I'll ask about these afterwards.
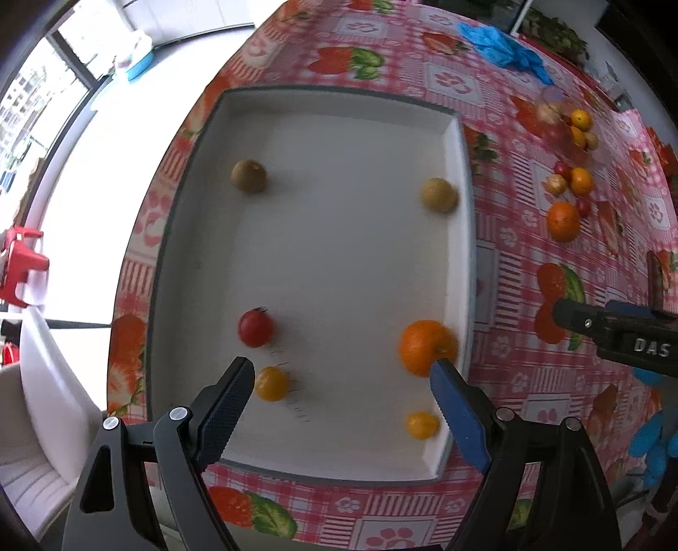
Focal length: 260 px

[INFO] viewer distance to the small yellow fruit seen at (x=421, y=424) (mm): 161
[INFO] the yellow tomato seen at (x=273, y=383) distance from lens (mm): 157
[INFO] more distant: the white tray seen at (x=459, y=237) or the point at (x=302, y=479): white tray seen at (x=459, y=237)
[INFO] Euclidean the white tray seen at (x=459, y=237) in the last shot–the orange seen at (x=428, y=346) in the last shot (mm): 84
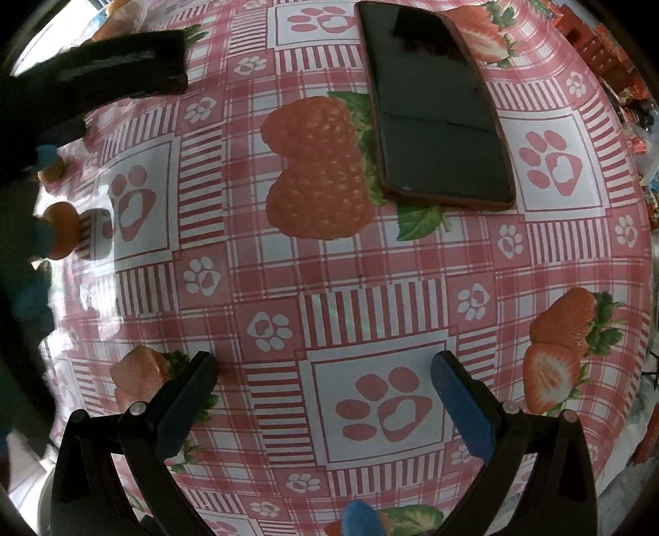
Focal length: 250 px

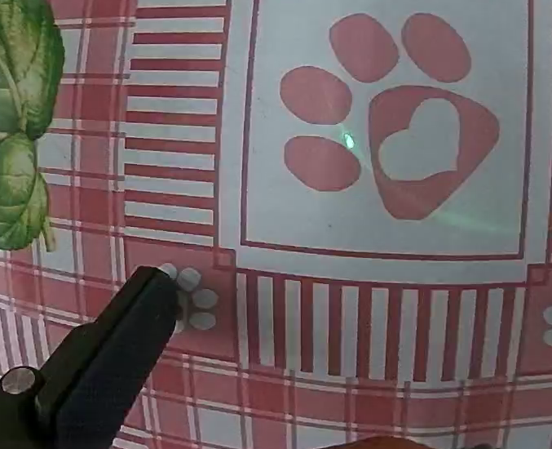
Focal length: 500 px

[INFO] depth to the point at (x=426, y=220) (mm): 122
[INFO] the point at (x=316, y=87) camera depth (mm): 122
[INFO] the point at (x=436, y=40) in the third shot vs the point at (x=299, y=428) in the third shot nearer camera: point at (x=436, y=40) in the third shot
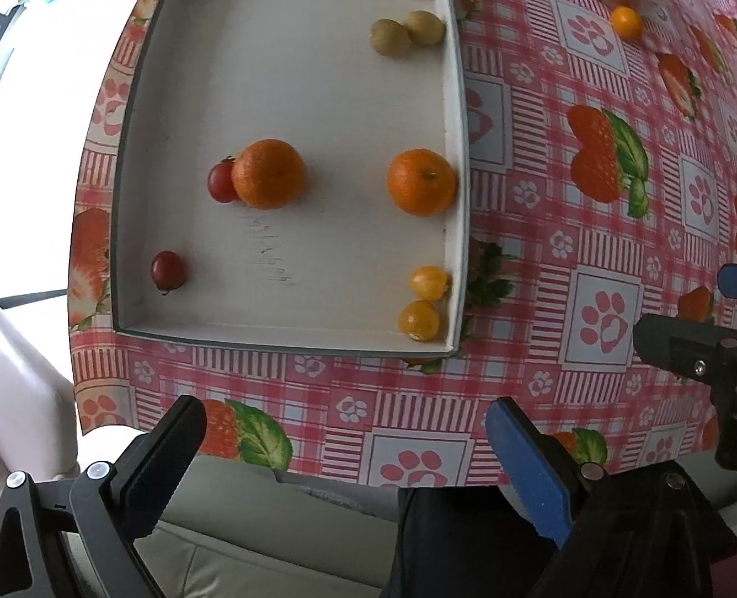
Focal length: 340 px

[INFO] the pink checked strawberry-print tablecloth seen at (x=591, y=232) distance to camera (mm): 203
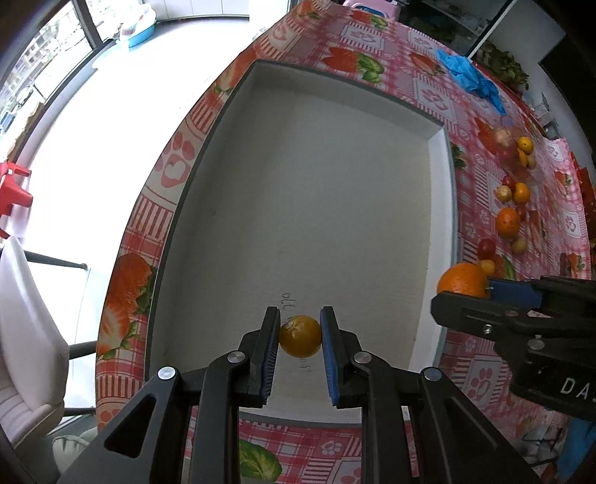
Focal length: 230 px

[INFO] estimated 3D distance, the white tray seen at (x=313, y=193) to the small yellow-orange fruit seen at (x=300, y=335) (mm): 118
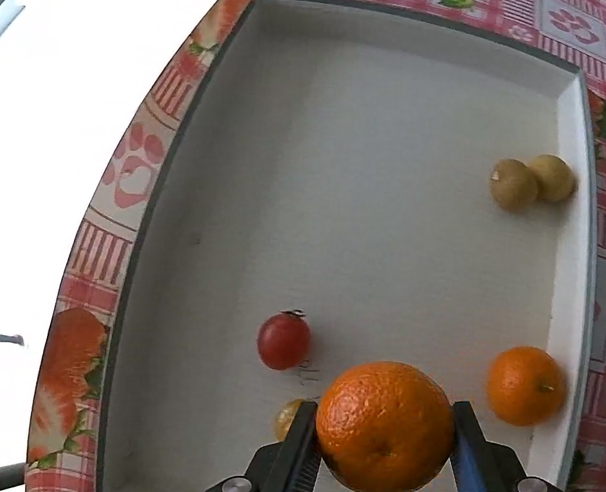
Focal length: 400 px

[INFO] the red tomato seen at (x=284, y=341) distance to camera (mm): 169
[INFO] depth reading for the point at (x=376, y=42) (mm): 237
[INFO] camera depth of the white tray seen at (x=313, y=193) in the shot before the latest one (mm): 187
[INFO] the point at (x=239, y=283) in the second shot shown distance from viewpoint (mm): 285
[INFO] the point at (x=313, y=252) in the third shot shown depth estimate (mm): 129
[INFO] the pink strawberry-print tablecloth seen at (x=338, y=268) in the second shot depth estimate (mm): 285
